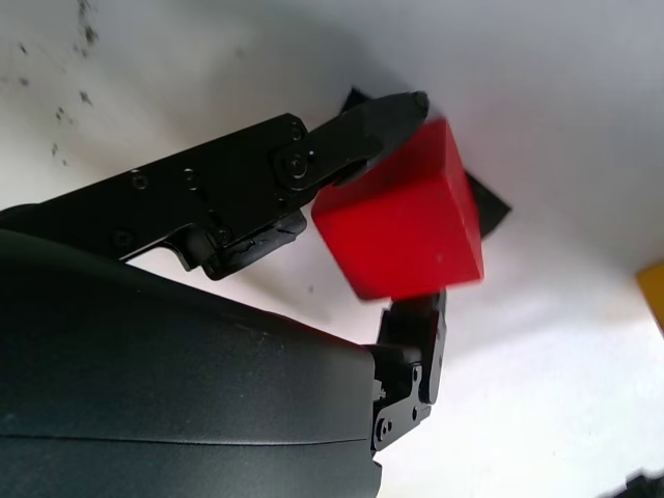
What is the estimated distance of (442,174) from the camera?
11.7 cm

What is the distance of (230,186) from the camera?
3.34 inches

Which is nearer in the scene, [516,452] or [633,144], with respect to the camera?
[633,144]

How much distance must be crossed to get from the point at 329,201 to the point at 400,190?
0.024 meters

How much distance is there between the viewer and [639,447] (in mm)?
251

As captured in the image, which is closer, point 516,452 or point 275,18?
point 275,18

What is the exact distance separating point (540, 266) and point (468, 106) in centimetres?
8.4

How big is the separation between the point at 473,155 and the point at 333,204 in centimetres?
7.3

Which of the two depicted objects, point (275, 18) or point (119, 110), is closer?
point (275, 18)

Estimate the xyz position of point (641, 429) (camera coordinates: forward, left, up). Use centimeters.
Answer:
(24.1, -17.9, -10.7)

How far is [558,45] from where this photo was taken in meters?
0.137

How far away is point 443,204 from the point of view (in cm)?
12.1

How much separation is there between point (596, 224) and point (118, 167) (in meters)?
0.225

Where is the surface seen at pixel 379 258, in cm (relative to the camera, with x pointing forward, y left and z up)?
(13.7, -1.3, -0.3)

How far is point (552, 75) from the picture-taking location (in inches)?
5.62

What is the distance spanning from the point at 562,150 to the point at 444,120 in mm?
48

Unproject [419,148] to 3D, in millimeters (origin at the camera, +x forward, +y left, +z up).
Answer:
(128, -25, 32)

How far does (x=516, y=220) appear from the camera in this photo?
179 mm

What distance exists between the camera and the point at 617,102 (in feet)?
0.470

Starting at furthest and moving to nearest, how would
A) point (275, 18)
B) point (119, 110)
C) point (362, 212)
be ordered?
point (119, 110)
point (275, 18)
point (362, 212)

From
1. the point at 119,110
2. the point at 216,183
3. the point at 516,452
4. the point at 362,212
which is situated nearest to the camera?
the point at 216,183

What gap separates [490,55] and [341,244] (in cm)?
8.5

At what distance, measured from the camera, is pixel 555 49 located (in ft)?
0.452
